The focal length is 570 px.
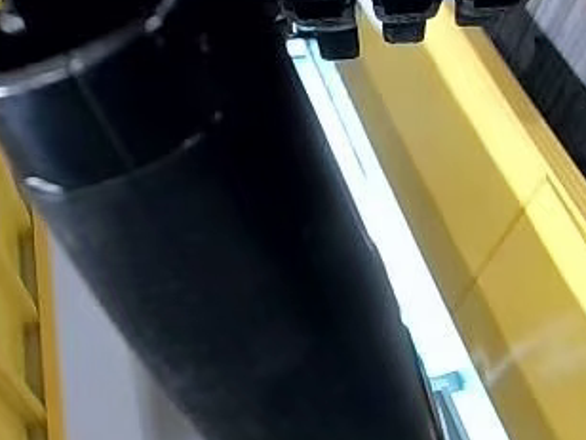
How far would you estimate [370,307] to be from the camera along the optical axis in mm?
80

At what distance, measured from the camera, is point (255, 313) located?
7.3cm

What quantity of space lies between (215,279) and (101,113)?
0.023 m

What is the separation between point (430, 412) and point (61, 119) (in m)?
0.073

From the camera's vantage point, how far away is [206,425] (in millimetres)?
86

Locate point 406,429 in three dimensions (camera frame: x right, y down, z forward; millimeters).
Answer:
(18, 33, 90)

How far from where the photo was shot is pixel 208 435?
8.7 cm

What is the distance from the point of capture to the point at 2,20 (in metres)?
0.062

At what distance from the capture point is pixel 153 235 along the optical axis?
6.6 centimetres

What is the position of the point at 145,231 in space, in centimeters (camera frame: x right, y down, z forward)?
(-1.6, 0.1, 6.6)

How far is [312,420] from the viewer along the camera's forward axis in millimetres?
84

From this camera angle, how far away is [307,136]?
0.070m

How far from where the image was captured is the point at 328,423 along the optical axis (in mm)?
84

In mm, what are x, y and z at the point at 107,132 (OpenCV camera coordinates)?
(-18, -9, 59)
